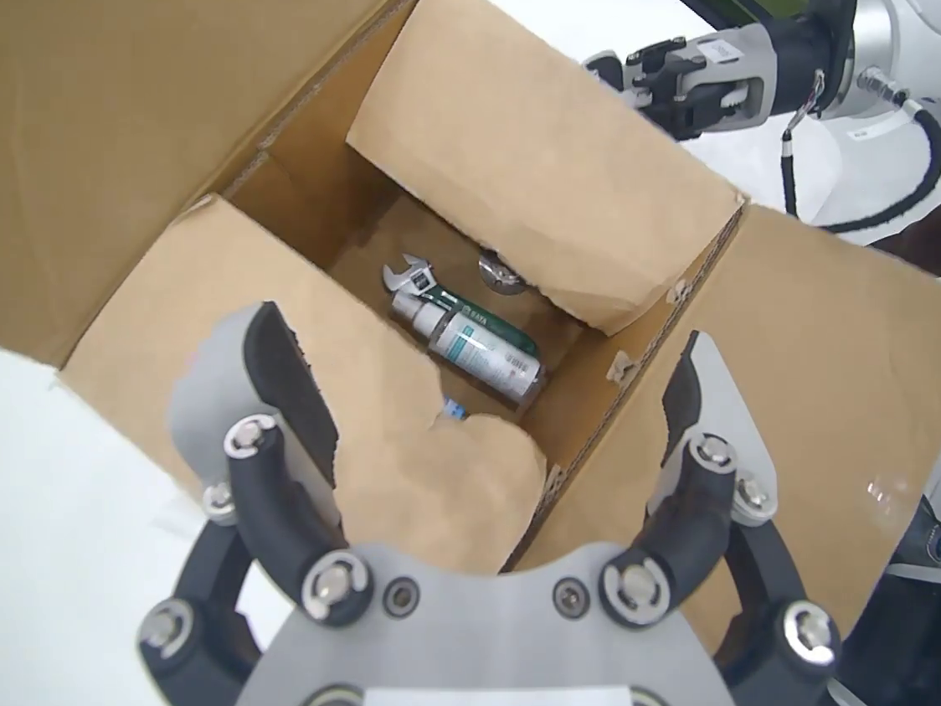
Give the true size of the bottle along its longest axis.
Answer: 5.4 in
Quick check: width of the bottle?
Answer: 1.4 in
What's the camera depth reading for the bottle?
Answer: 12.3 in
